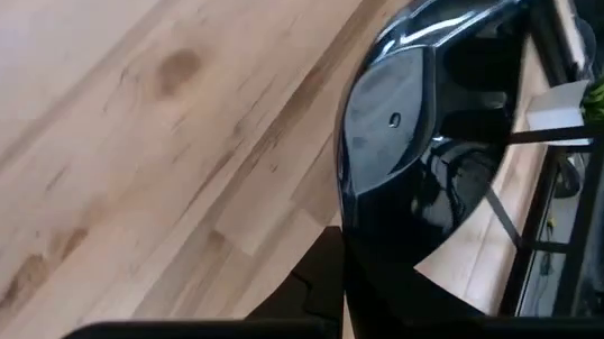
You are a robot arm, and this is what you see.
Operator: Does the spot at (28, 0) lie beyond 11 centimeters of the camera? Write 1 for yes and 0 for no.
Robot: 1
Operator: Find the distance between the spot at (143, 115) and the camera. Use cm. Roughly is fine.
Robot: 20 centimeters
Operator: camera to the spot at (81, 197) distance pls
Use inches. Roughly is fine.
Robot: 7 inches
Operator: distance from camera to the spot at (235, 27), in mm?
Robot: 235 millimeters
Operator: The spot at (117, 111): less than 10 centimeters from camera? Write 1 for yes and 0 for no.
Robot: 0
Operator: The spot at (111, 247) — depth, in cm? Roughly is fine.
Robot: 19 centimeters
